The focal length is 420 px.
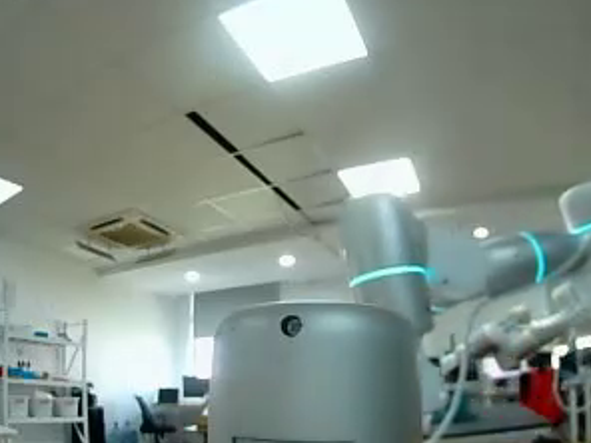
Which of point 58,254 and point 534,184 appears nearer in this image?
point 534,184

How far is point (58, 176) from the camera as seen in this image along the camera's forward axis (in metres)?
3.172

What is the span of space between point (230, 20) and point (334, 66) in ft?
2.282

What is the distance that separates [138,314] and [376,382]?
613.8 centimetres

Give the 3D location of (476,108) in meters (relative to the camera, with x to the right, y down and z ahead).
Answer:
(1.199, -0.801, 2.622)

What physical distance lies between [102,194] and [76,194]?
0.261m

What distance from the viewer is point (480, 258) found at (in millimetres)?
574

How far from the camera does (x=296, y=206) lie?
13.310ft

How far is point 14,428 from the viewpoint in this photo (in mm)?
3388

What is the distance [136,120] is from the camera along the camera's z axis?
2.660 meters

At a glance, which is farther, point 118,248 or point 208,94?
point 118,248

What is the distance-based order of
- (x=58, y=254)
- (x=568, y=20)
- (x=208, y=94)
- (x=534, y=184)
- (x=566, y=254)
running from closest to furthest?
(x=566, y=254)
(x=568, y=20)
(x=208, y=94)
(x=534, y=184)
(x=58, y=254)

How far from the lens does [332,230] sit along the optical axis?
4441mm

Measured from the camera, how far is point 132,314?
18.252 feet

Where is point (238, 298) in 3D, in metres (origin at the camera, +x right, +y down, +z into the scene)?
(-0.809, 1.074, 5.875)

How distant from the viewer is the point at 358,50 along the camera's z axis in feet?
6.972

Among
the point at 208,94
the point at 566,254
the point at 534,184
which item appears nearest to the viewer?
the point at 566,254

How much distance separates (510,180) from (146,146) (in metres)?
3.064

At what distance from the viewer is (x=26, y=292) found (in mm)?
4244

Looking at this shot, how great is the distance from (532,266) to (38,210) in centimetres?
426.4

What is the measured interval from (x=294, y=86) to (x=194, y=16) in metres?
0.782

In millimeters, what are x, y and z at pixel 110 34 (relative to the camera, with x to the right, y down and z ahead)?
(-969, -1013, 1932)

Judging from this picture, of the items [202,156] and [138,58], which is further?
[202,156]
